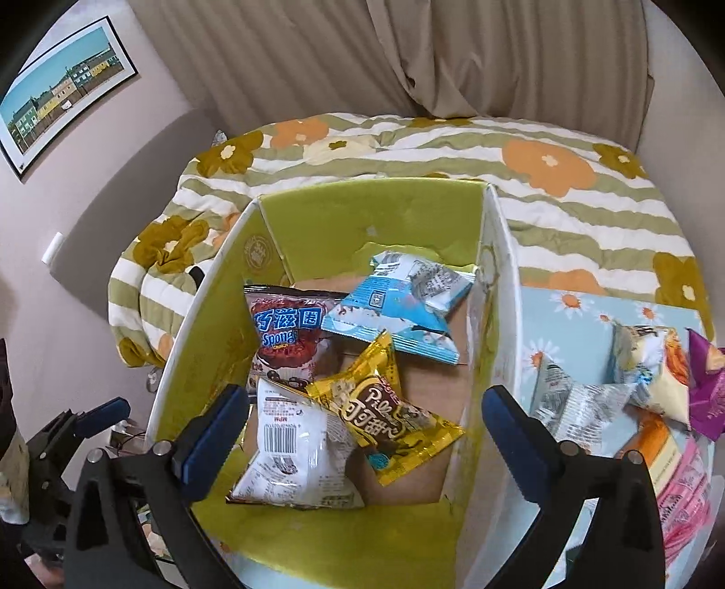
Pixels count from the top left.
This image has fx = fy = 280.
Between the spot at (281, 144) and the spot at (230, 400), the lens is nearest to the spot at (230, 400).
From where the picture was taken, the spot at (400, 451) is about 21 centimetres away.
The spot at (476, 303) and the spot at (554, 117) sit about 120 centimetres from each other.
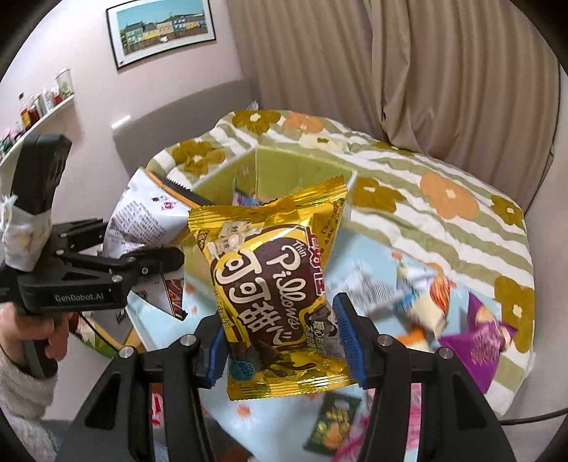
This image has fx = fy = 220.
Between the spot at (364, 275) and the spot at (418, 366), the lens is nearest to the spot at (418, 366).
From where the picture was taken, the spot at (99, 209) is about 94 centimetres away.
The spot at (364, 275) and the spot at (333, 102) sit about 136 centimetres from each other.
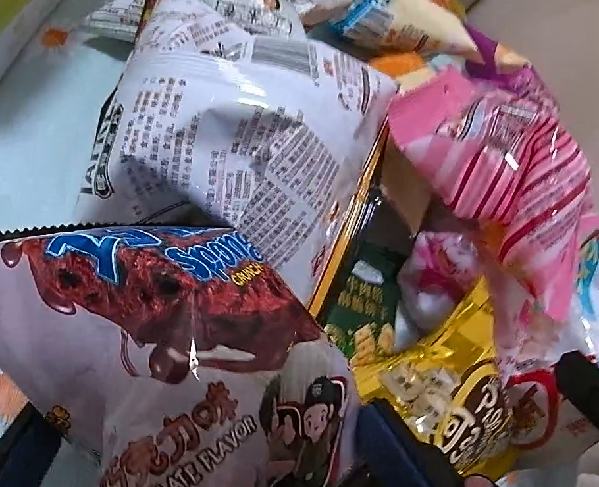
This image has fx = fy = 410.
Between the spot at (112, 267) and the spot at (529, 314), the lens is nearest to the spot at (112, 267).
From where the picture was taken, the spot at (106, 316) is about 7 centimetres away.
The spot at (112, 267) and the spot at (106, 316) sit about 1 centimetre from each other.
